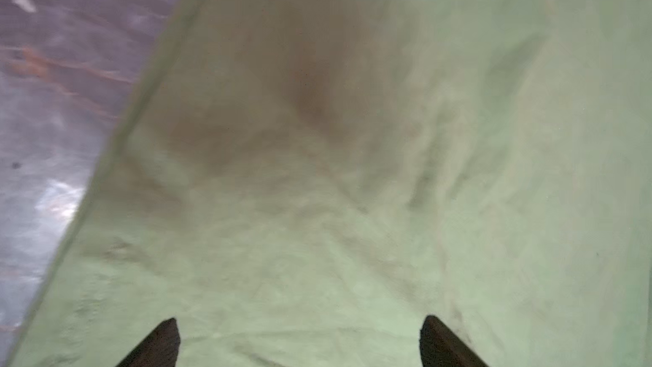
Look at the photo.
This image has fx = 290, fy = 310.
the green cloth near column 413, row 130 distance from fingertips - 5 inches.
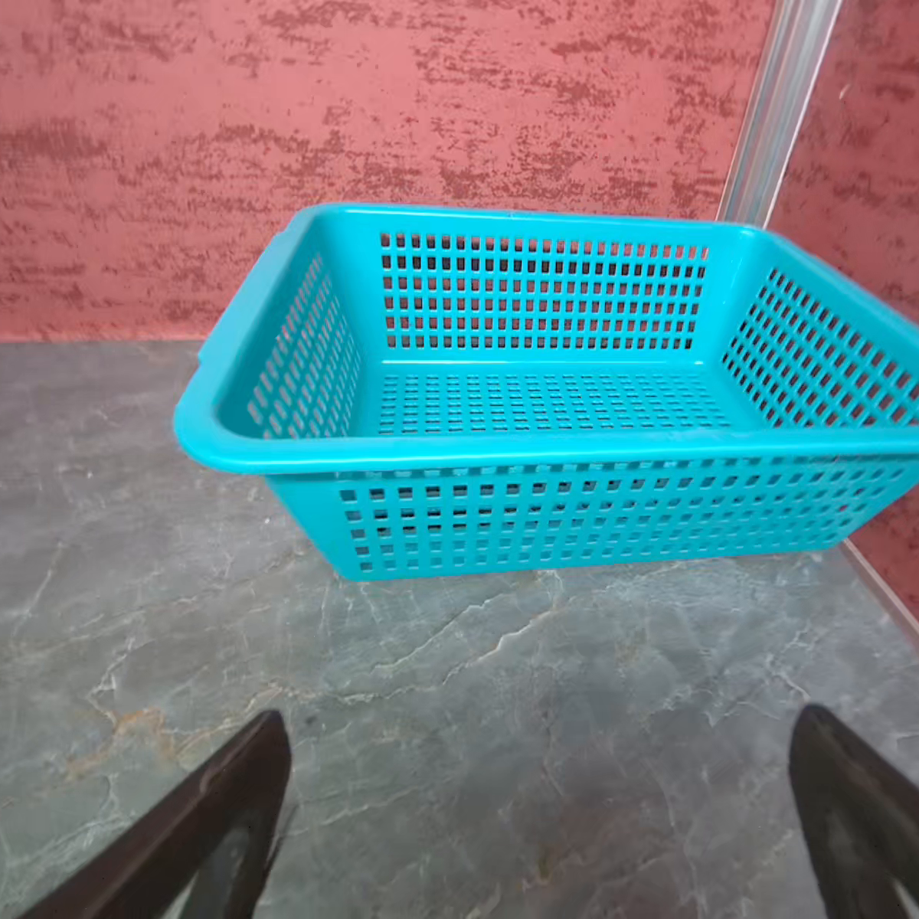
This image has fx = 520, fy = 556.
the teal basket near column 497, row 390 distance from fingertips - 12 inches.
